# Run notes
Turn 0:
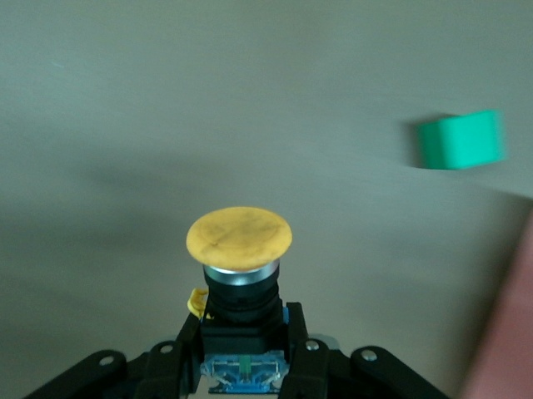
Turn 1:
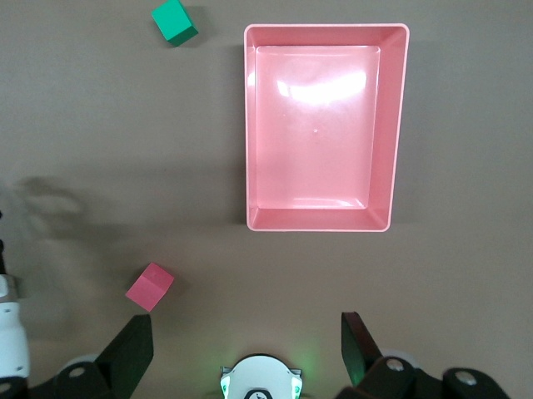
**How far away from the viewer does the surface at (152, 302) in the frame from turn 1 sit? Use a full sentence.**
The estimated depth of the surface at (152, 302) in the frame from turn 1 from the camera is 25.3 inches.

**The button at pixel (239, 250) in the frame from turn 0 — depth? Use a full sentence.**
Seen from the camera, the button at pixel (239, 250) in the frame from turn 0 lies at a depth of 4.4 inches.

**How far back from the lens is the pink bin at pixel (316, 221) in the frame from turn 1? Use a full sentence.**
The pink bin at pixel (316, 221) in the frame from turn 1 lies at roughly 23.0 inches from the camera.

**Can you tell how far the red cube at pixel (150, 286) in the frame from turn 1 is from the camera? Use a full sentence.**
The red cube at pixel (150, 286) in the frame from turn 1 has a depth from the camera of 25.0 inches.

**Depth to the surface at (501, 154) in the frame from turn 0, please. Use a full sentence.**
From where the picture was taken, the surface at (501, 154) in the frame from turn 0 is about 11.9 inches away.

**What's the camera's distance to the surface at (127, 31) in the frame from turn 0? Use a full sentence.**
From the look of it, the surface at (127, 31) in the frame from turn 0 is 12.6 inches from the camera.

